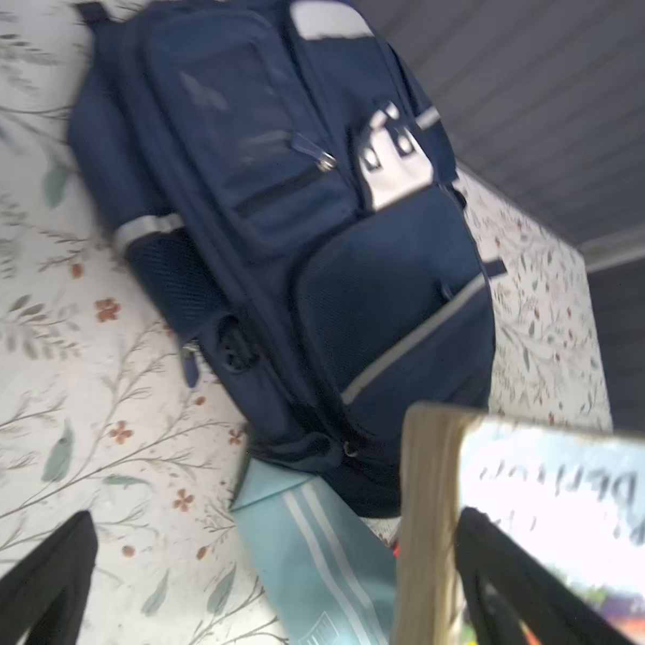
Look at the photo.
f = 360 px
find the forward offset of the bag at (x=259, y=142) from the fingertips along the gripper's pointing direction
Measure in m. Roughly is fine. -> roughly 0.25 metres
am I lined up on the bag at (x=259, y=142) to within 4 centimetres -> no
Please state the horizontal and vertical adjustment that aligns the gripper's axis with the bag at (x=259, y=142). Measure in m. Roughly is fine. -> left by 0.01 metres / up by 0.08 metres
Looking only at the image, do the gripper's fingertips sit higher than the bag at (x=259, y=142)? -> no
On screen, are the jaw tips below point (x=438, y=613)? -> no
